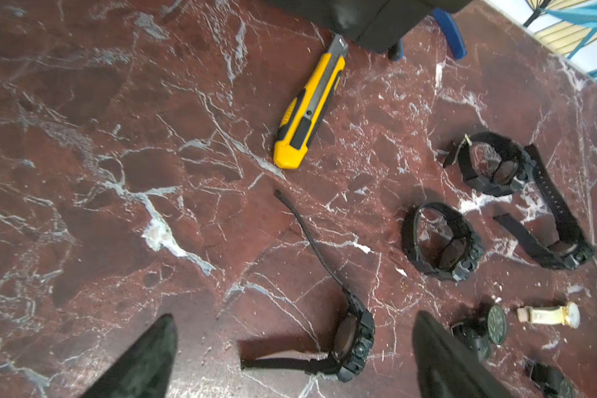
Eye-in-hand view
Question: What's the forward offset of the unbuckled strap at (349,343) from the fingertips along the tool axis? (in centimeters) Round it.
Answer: The unbuckled strap at (349,343): 9cm.

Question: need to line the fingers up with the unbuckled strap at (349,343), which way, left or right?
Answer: Right, I think.

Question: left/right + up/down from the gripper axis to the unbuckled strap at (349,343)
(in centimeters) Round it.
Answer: Move the gripper 5cm to the right and 14cm down.

